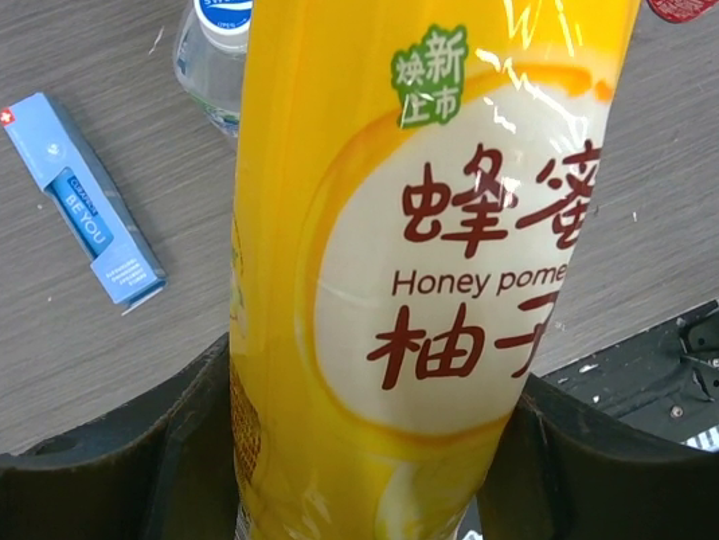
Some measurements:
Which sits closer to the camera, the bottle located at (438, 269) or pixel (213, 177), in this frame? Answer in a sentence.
For the bottle located at (438, 269) versus pixel (213, 177), closer to the camera is the bottle located at (438, 269).
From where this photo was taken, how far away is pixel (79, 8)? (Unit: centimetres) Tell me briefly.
The depth of pixel (79, 8) is 41.8 cm.
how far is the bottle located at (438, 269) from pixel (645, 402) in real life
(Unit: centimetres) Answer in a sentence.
The distance of pixel (645, 402) from the bottle located at (438, 269) is about 46.7 cm.
